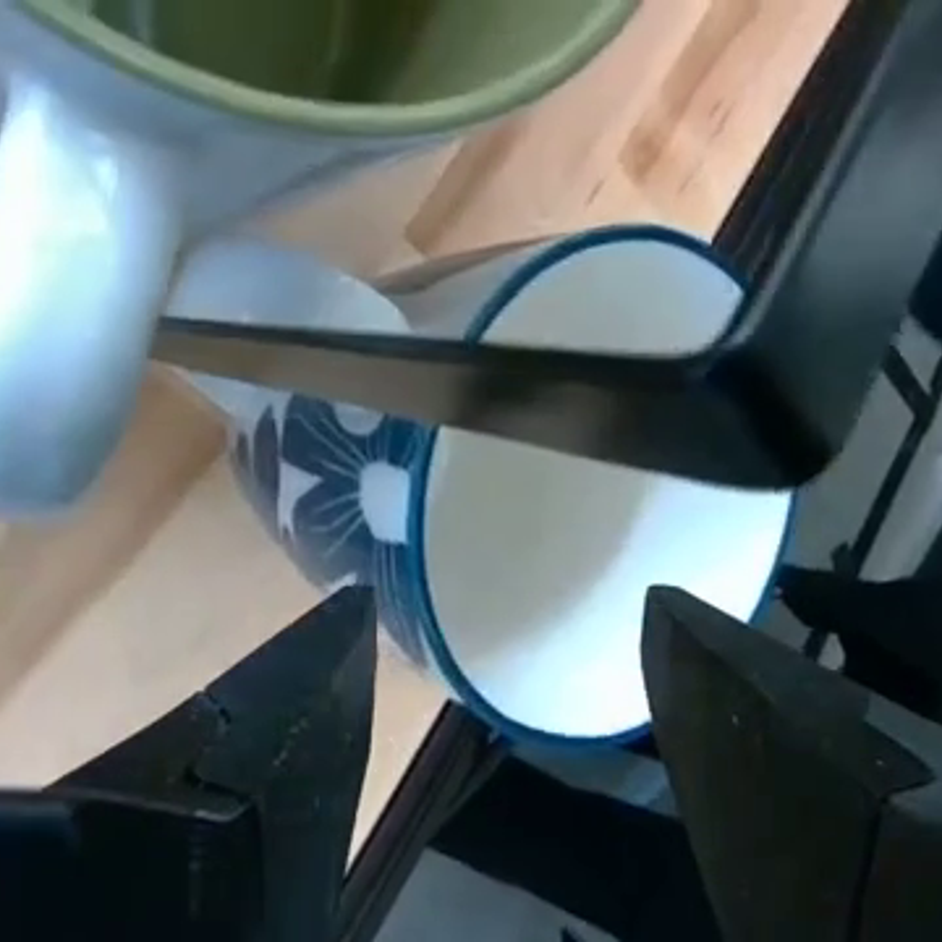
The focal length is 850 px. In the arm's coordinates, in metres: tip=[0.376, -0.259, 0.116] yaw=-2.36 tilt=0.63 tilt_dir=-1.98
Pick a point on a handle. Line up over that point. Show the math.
Handle: pixel (69, 234)
Spot straight below the gripper: (432, 590)
Error right in the image ≈ -0.053 m
Error up in the image ≈ 0.044 m
Image right, in the arm's axes = (cos(yaw), sin(yaw)) = (cos(-2.36), sin(-2.36)) = (-0.710, -0.704)
Image up, in the arm's axes = (-sin(yaw), cos(yaw)) = (0.704, -0.710)
Move = error right · image right + error up · image up = -0.053 · (-0.710, -0.704) + 0.044 · (0.704, -0.710) = (0.069, 0.006) m
New position = tip + move = (0.376, -0.259) + (0.069, 0.006) = (0.445, -0.253) m
Distance to move = √(0.069² + 0.006²) = 0.069 m
Lined up before the move (within 0.02 m)? 0.069 ≥ 0.02, so no
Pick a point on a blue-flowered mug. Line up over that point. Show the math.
Blue-flowered mug: pixel (506, 537)
Spot straight below the gripper: (432, 590)
Error right in the image ≈ 0.016 m
Error up in the image ≈ 0.006 m
Image right, in the arm's axes = (cos(yaw), sin(yaw)) = (cos(-2.36), sin(-2.36)) = (-0.710, -0.704)
Image up, in the arm's axes = (-sin(yaw), cos(yaw)) = (0.704, -0.710)
Move = error right · image right + error up · image up = 0.016 · (-0.710, -0.704) + 0.006 · (0.704, -0.710) = (-0.007, -0.016) m
New position = tip + move = (0.376, -0.259) + (-0.007, -0.016) = (0.369, -0.275) m
Distance to move = √((-0.007)² + (-0.016)²) = 0.017 m
Lined up before the move (within 0.02 m)? 0.017 < 0.02, so yes
